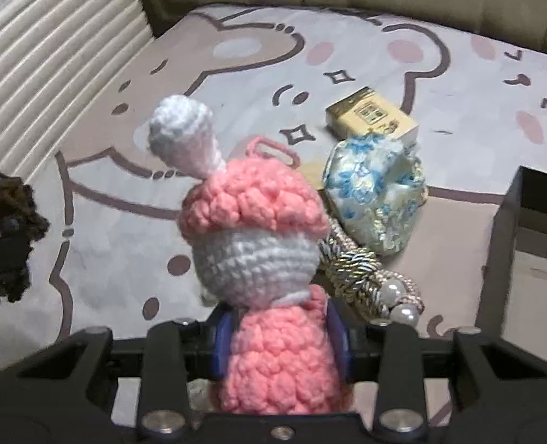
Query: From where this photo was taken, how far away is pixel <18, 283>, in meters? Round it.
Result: 0.20
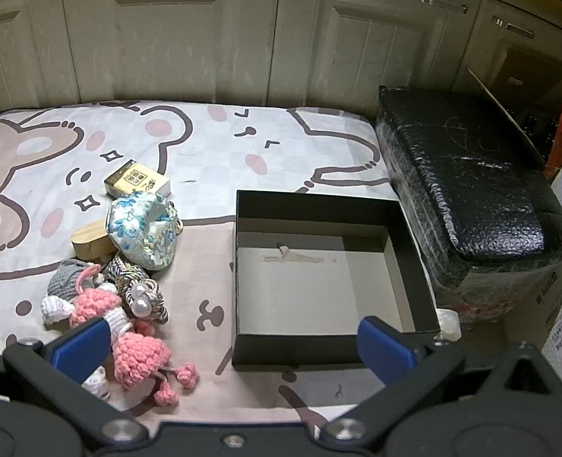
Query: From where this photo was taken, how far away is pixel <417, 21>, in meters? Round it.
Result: 0.56
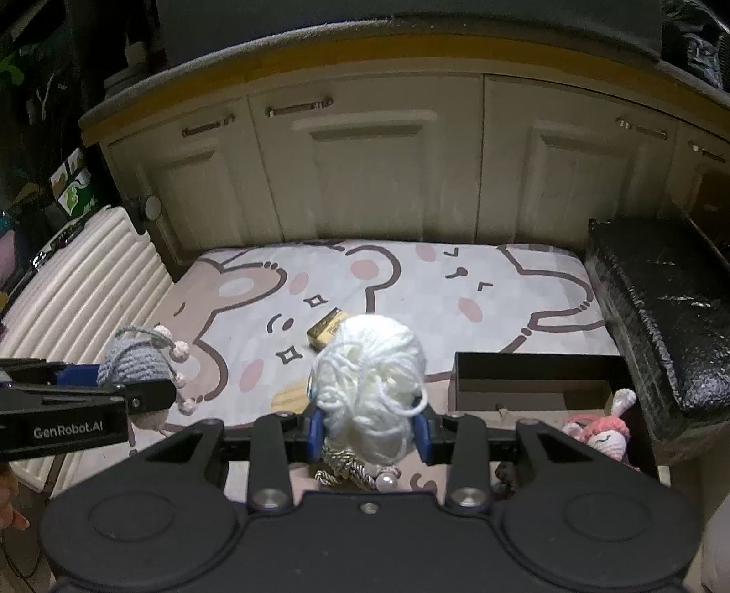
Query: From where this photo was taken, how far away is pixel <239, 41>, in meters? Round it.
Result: 0.33
